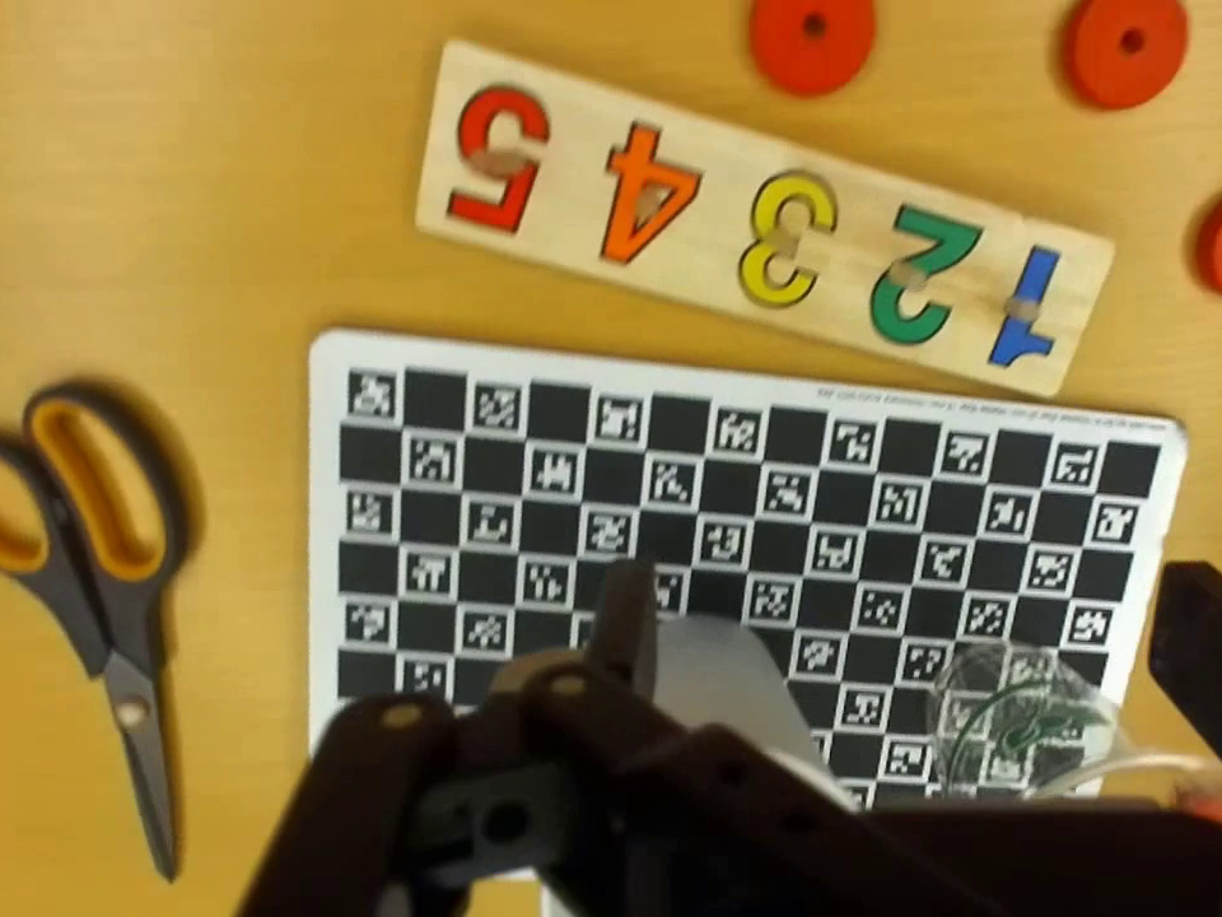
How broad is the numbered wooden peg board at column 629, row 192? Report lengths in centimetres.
about 5.5cm
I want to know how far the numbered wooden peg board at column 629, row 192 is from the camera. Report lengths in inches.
about 11.3in
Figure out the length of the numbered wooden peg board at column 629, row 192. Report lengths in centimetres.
about 21.5cm
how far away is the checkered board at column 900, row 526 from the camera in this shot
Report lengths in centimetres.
about 33.0cm
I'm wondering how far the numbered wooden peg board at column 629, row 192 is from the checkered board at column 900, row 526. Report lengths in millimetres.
about 146mm
